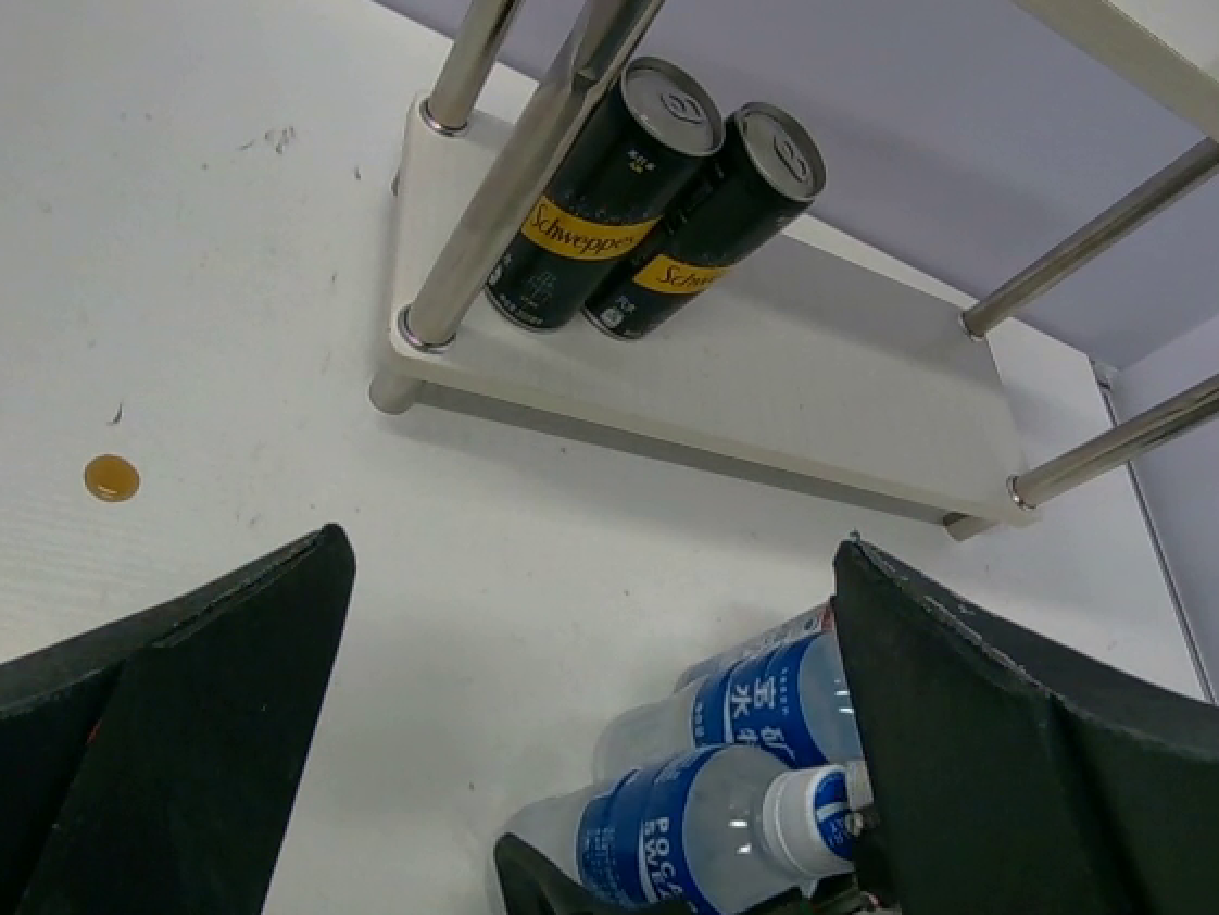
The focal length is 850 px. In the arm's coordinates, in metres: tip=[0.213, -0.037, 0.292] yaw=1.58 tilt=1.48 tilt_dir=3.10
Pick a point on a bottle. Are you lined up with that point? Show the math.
Bottle: pixel (783, 698)
Spot straight below the gripper: (271, 810)
Gap right in the picture ~ 0.160 m
Gap up in the picture ~ 0.038 m
Picture right, in the arm's axes = (cos(yaw), sin(yaw)) = (cos(1.58), sin(1.58)) = (-0.009, 1.000)
Picture up, in the arm's axes = (-sin(yaw), cos(yaw)) = (-1.000, -0.009)
Move = gap right * picture right + gap up * picture up = 0.160 * (-0.009, 1.000) + 0.038 * (-1.000, -0.009) = (-0.039, 0.160) m
Target = tip + move = (0.213, -0.037) + (-0.039, 0.160) = (0.174, 0.123) m
Length of the move = sqrt((-0.039)**2 + 0.160**2) = 0.165 m
Lined up (within 0.02 m)? 0.165 >= 0.02, so no
